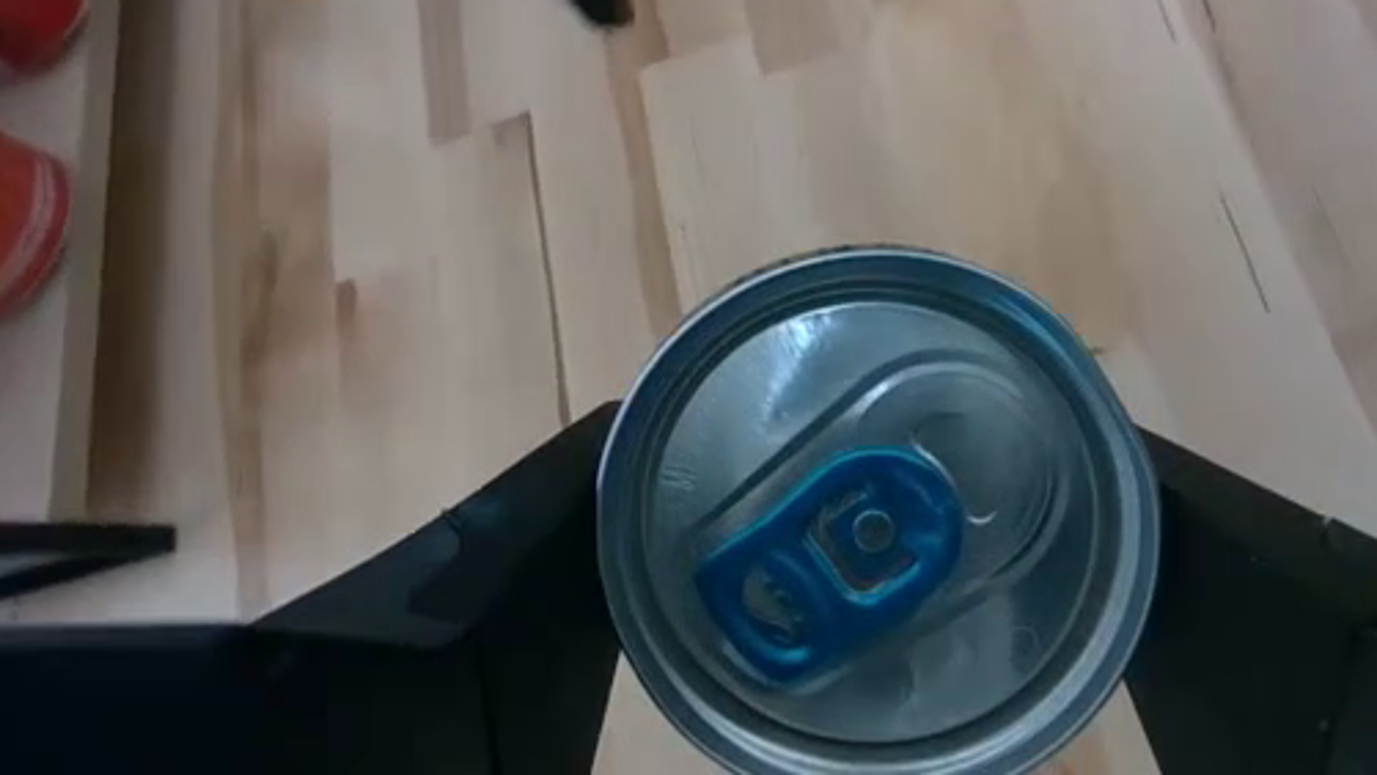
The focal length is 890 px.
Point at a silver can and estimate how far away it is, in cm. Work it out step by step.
Location: (880, 487)
Endpoints: (600, 511), (1155, 511)
Size in pixels = 1155 - 600 = 555 px
Real size ~ 5.0 cm
Depth = focal length * real size / size in pixels = 890 * 5.0 / 555 = 8.0 cm
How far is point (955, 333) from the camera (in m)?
0.082
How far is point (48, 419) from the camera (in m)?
0.289
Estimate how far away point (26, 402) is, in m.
0.293
